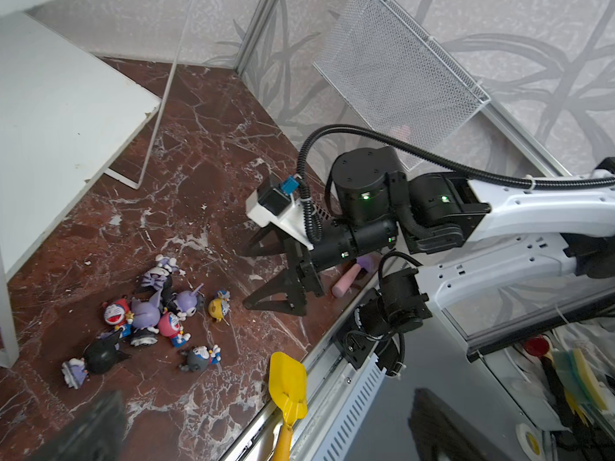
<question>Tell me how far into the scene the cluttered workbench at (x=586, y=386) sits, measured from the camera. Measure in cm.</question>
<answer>77cm</answer>
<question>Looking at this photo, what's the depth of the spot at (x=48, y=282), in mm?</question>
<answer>321mm</answer>
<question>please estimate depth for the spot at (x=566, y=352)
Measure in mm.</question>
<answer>788mm</answer>
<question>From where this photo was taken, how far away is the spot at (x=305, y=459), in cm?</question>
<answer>40cm</answer>
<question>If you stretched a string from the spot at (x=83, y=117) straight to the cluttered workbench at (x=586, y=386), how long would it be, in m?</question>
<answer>1.10m</answer>
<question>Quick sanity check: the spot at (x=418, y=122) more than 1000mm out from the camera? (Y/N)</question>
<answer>N</answer>
